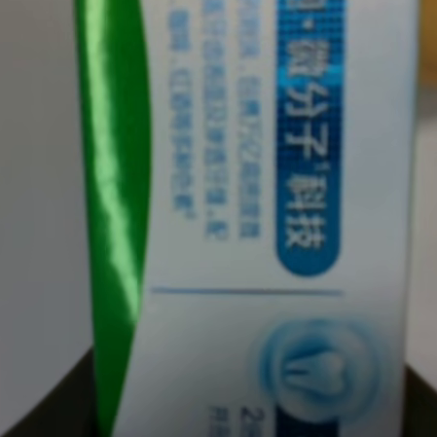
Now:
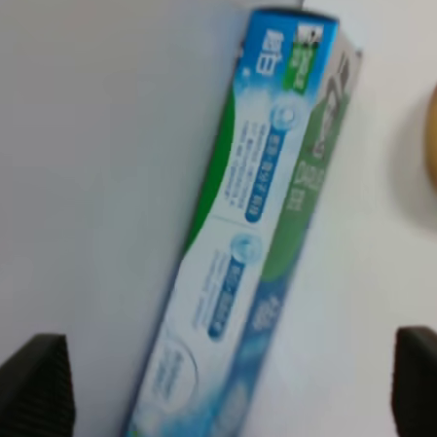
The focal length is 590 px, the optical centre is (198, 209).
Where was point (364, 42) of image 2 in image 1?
out of view
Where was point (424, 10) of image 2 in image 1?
out of view
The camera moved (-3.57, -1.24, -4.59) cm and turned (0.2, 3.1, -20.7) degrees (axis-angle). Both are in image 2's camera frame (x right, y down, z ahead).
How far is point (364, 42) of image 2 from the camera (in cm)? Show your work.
In image 1: out of view, so can't triangulate
Estimated depth ≈ 27.3 cm
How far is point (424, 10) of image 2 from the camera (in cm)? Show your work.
In image 1: out of view, so can't triangulate
Estimated depth ≈ 26.0 cm
